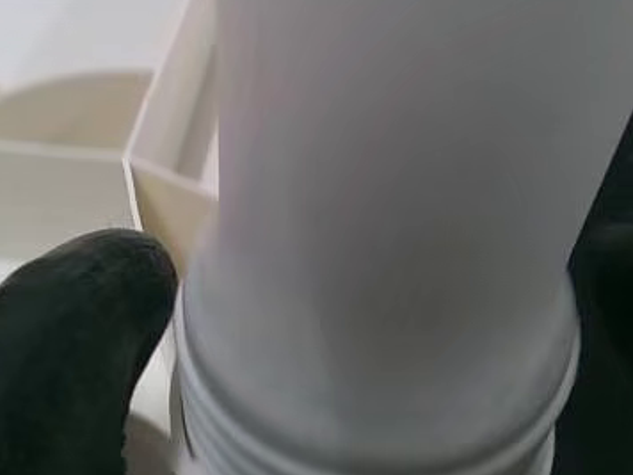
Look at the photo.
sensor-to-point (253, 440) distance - 7 cm
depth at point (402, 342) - 7 cm
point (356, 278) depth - 6 cm
